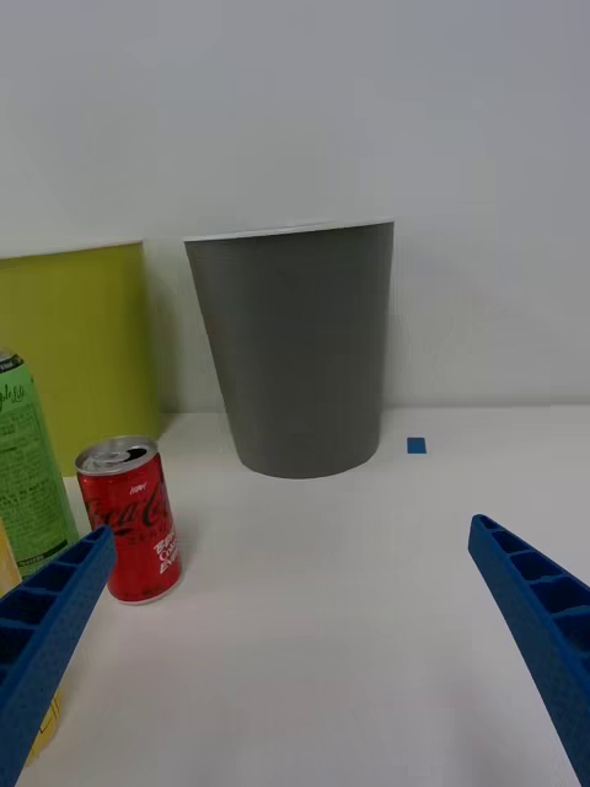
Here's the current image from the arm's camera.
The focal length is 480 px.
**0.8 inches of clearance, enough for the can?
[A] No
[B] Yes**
A

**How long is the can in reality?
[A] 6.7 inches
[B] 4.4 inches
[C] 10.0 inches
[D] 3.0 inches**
B

